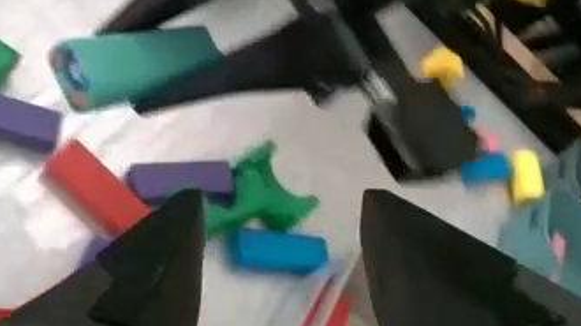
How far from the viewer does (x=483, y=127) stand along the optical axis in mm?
661

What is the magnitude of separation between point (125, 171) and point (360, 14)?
0.222 meters

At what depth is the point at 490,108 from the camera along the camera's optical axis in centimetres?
69.2

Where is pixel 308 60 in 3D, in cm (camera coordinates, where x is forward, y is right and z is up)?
(20.3, 0.6, 3.6)

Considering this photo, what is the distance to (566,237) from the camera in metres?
0.609

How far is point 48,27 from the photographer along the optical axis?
38.5 centimetres

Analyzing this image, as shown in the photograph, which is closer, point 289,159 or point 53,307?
point 53,307

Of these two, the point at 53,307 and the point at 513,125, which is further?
the point at 513,125

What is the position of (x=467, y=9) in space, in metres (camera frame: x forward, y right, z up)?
(0.719, 0.214, 0.189)

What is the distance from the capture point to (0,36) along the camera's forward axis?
14.17 inches

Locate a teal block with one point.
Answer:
(155,66)

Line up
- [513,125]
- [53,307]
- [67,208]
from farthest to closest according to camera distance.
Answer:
1. [513,125]
2. [67,208]
3. [53,307]

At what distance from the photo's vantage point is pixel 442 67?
2.075 ft

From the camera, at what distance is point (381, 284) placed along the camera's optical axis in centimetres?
9.6

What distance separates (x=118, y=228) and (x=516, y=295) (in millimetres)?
295

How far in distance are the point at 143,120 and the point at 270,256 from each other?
0.130 meters

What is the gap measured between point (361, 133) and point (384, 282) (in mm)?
447

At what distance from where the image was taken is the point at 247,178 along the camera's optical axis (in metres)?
0.391
